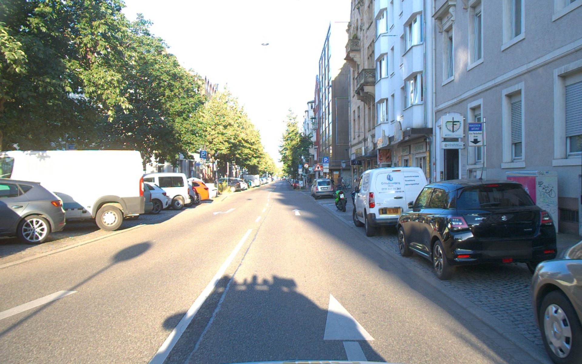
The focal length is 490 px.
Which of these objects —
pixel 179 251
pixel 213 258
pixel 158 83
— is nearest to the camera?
pixel 213 258

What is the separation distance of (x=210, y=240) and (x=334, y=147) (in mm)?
57947

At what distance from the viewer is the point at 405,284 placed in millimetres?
7460

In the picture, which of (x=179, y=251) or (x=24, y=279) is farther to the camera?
(x=179, y=251)

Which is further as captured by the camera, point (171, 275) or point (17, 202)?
point (17, 202)

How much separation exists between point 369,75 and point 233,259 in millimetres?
29074

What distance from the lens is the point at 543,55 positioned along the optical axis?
12995 mm

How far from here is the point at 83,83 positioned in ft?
55.8

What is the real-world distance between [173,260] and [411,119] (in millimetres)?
17327

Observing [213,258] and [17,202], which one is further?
[17,202]

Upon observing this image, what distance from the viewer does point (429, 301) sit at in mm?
6501

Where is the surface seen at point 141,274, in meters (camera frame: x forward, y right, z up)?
(8.02, -2.52, -1.49)

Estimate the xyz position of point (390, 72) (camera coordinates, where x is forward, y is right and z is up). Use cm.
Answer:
(3067, 595, 639)

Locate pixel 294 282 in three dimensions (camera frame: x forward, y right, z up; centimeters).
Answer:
(748, -2, -151)

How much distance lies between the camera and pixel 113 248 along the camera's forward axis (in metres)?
11.1

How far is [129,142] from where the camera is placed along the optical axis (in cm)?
2960

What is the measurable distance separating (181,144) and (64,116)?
15.4 meters

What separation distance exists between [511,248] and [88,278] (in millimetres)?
6308

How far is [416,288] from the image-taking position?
7.11m

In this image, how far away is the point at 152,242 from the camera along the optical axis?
12.3 meters

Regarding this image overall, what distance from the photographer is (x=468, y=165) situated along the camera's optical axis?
18189 millimetres

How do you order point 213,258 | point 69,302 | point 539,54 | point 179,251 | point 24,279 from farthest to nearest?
point 539,54 → point 179,251 → point 213,258 → point 24,279 → point 69,302

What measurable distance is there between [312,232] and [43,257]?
25.0ft
